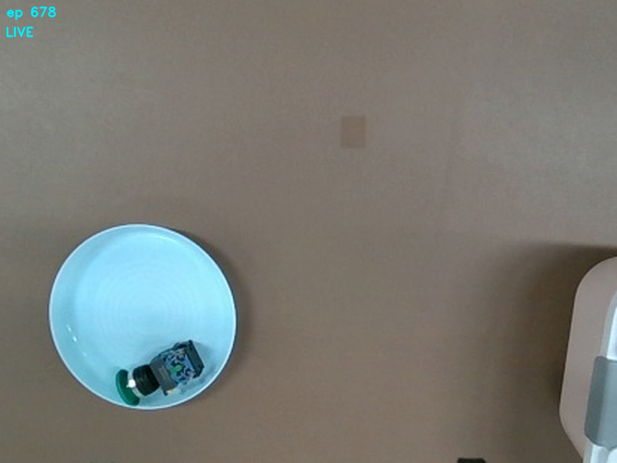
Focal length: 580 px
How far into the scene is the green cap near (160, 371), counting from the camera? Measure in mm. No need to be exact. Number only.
554

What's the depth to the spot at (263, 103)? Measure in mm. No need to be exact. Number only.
556

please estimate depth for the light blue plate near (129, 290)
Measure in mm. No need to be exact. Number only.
578

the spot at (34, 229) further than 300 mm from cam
yes

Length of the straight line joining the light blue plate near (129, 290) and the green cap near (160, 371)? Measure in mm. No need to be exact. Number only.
88

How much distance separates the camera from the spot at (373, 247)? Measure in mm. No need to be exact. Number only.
561

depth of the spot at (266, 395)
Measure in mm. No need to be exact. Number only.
582

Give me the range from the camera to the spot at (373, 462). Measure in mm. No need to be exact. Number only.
580

